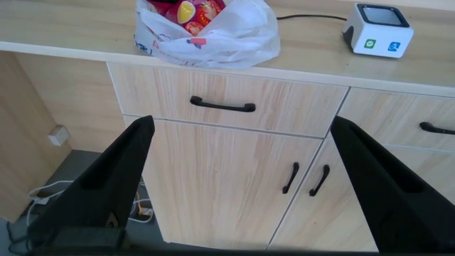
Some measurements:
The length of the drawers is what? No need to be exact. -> Approximately 0.45m.
